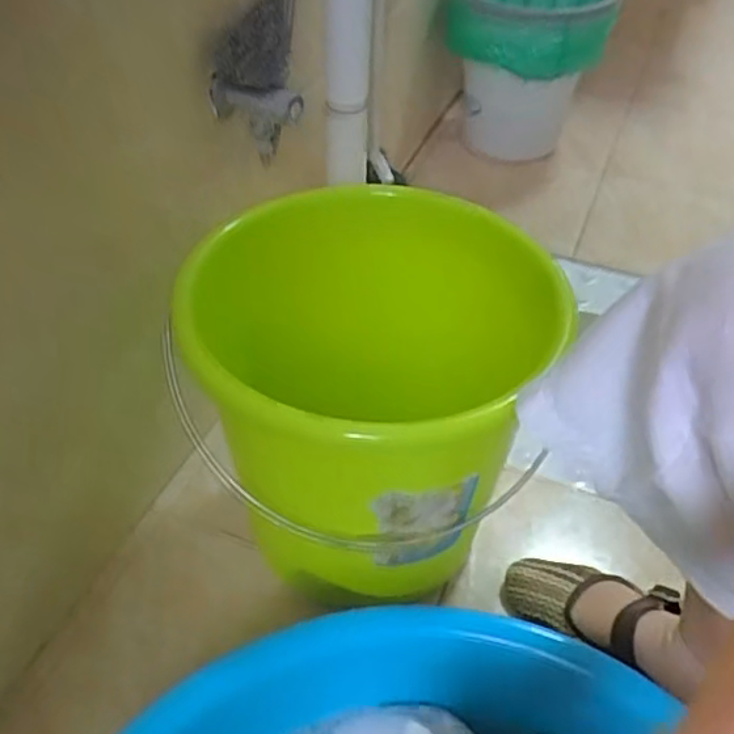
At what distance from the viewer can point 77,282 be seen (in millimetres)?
637

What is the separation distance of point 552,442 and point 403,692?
230mm

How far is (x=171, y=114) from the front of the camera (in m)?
0.655

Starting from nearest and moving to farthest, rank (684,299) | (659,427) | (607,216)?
(684,299) → (659,427) → (607,216)

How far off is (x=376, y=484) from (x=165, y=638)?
30.9 cm

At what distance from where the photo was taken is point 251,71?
0.687m

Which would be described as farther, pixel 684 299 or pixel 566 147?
pixel 566 147

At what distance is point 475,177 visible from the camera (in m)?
1.308

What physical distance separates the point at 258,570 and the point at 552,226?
2.594ft

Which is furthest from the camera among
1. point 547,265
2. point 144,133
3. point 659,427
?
point 547,265

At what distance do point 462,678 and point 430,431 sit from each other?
0.631 feet

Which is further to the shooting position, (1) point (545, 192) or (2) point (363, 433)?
(1) point (545, 192)

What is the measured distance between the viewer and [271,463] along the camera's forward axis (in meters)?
0.551

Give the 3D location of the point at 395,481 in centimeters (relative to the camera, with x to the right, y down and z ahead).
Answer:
(2.1, 8.4, 55.7)

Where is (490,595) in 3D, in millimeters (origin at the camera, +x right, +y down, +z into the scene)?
(122, 226, 752)

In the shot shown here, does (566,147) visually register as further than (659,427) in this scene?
Yes

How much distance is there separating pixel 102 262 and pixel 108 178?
7.1 cm

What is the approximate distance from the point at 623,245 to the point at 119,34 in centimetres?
93.8

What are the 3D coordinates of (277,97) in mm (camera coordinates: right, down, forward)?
(-82, -246, 695)

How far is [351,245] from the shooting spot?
0.707 metres

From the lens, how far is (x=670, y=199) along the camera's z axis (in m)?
1.308

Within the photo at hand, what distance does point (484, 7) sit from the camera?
3.511 feet

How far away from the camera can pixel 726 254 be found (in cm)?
36.6
